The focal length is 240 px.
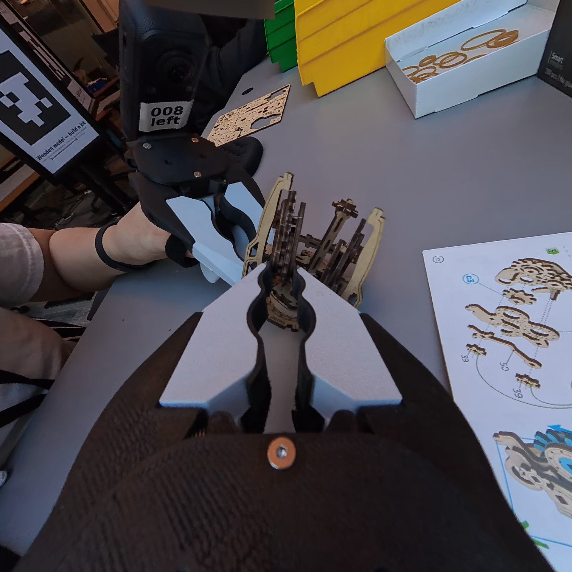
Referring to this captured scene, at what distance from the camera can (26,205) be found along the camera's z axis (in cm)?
348.6

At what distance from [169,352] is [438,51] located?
1.610 feet

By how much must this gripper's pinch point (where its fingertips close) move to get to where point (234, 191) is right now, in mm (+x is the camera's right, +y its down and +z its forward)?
(-42, -67, 49)

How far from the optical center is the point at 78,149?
73.6cm

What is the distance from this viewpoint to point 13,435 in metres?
0.225

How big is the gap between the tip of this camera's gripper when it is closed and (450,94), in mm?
265

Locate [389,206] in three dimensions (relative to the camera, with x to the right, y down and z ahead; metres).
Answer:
(0.091, -0.070, 0.211)

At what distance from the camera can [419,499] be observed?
0.044 meters

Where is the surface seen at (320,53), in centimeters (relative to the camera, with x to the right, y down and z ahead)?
(5.0, -34.4, 35.4)

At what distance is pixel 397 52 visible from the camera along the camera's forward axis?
35.0cm

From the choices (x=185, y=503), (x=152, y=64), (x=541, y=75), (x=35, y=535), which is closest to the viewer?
(x=185, y=503)

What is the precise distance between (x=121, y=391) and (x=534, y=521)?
153mm

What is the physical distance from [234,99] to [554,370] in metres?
0.807

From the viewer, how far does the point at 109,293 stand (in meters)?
0.315

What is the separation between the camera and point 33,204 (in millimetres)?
3550

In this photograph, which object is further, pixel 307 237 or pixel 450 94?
pixel 450 94

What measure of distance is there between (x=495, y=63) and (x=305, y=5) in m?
0.421

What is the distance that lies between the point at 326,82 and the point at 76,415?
1.768 feet

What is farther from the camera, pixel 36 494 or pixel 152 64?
pixel 36 494

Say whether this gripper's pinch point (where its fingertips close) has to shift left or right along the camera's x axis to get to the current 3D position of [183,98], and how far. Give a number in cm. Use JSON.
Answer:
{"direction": "left", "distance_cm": 7.2}

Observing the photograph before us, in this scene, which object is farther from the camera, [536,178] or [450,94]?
[450,94]

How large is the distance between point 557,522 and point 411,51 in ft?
1.666

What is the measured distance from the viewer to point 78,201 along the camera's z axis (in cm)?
336.5

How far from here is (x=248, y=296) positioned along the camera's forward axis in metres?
0.104

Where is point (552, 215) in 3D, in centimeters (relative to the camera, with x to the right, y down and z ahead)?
(16.9, -4.5, 15.3)

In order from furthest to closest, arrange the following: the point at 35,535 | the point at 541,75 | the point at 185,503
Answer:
the point at 541,75, the point at 35,535, the point at 185,503

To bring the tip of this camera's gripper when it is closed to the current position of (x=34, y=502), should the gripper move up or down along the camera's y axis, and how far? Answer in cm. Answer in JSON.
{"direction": "down", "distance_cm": 17.9}
